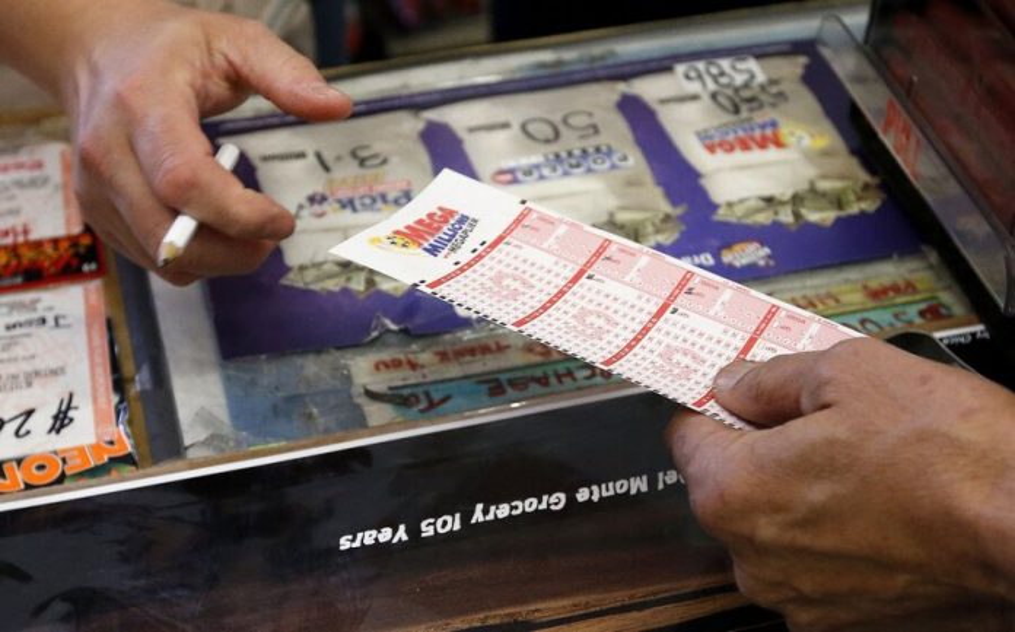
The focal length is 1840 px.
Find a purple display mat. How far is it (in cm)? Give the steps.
Position in the image: (416, 313)
Opposite edges: (212, 283), (865, 161)
Size in the image = √((865 - 212)² + (283 - 161)²) = 664 px
True size ≈ 39.0 cm
Distance = focal length · true size / size in the image = 1840 · 39.0 / 664 = 108.1 cm
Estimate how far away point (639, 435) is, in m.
0.968
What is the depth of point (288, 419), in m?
0.994
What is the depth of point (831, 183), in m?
1.130
